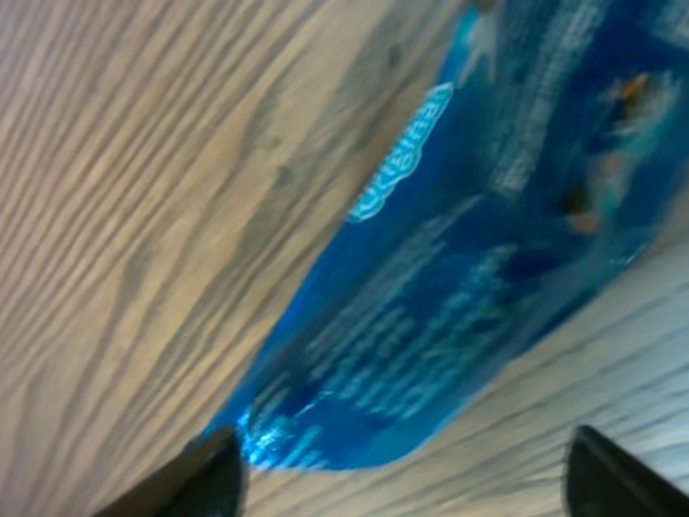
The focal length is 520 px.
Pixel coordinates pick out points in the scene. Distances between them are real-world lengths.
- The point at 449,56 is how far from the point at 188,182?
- I get 3.2 in.
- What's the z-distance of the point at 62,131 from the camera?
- It's roughly 6.3 in from the lens.
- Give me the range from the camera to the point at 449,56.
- Close to 4.0 in.
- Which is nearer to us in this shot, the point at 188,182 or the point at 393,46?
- That's the point at 393,46.
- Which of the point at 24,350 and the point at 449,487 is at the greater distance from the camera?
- I'd go with the point at 24,350.
